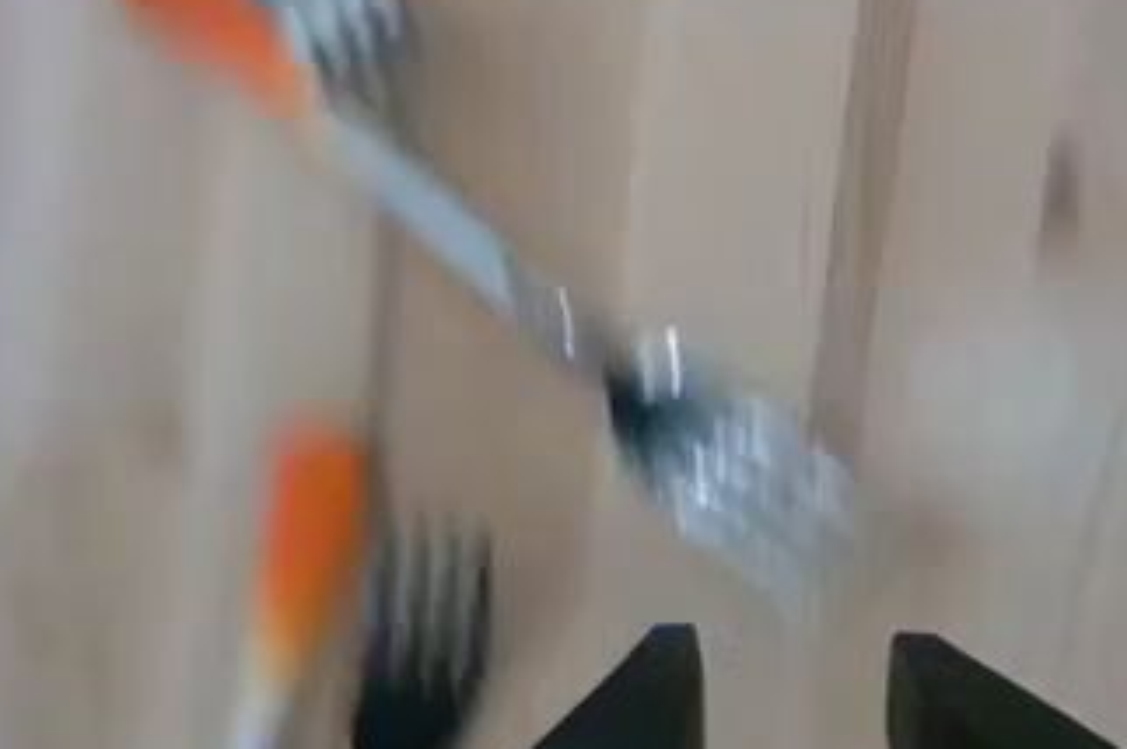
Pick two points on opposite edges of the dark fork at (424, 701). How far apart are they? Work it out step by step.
Actual size ~ 2.6 cm
Edges: (357, 693), (475, 707)
Size in the image = sqrt((475 - 357)**2 + (707 - 693)**2) = 119 px
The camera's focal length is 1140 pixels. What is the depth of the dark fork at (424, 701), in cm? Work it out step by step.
Depth = focal length * actual size / size in the image = 1140 * 2.6 / 119 = 24.9 cm
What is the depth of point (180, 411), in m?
0.243
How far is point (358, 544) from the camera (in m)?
0.243
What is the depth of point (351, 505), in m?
0.243
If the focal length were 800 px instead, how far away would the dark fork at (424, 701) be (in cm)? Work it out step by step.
Depth = focal length * actual size / size in the image = 800 * 2.6 / 119 = 17.5 cm
